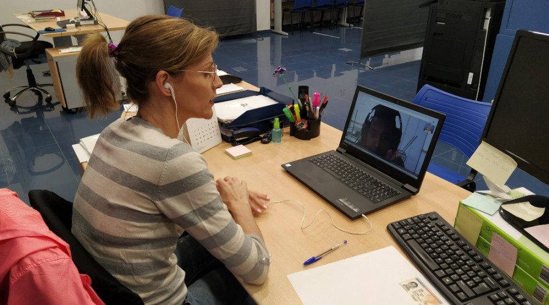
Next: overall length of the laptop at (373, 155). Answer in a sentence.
The longest measurement of the laptop at (373, 155) is around 36 cm.
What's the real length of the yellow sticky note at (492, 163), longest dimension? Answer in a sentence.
Physically, the yellow sticky note at (492, 163) is about 9 cm in length.
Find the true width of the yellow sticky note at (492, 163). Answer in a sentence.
The estimated width of the yellow sticky note at (492, 163) is 6 cm.
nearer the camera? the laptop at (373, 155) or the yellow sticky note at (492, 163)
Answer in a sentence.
Measured from the camera, the closer of the laptop at (373, 155) and the yellow sticky note at (492, 163) is the yellow sticky note.
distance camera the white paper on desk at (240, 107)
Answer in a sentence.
In this image, the depth of the white paper on desk at (240, 107) is roughly 167 cm.
